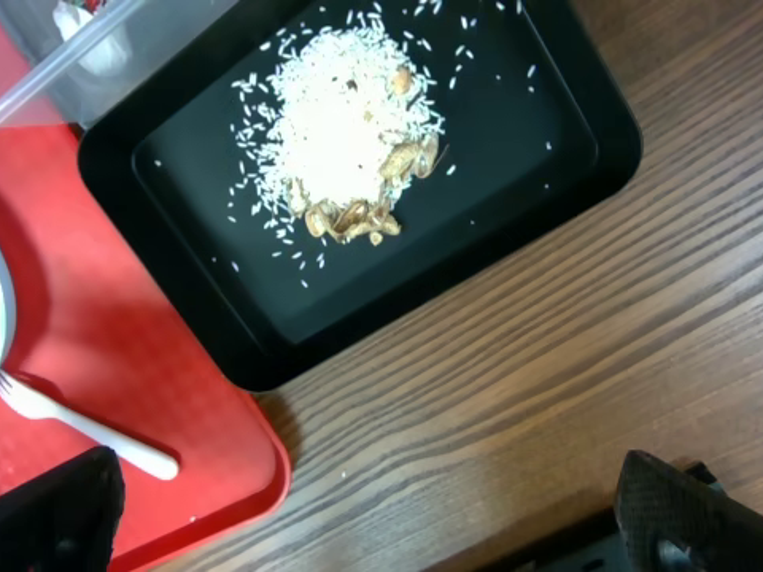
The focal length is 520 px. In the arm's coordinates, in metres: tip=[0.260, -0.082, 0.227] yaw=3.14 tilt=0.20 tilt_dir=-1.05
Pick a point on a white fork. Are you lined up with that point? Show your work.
White fork: pixel (21, 398)
Going straight down, the gripper lands at: (410, 247)
Gap right in the picture ≈ -0.289 m
Gap up in the picture ≈ -0.122 m
Picture right, in the arm's axes = (cos(yaw), sin(yaw)) = (cos(3.14), sin(3.14)) = (-1.000, 0.002)
Picture up, in the arm's axes = (-sin(yaw), cos(yaw)) = (-0.002, -1.000)
Move = gap right × picture right + gap up × picture up = -0.289 × (-1.000, 0.002) + (-0.122) × (-0.002, -1.000) = (0.289, 0.121) m
New position = tip + move = (0.260, -0.082) + (0.289, 0.121) = (0.549, 0.039) m
Distance to move = √(0.289² + 0.121²) = 0.313 m
Lined up (within 0.02 m)? 0.313 ≥ 0.02, so no
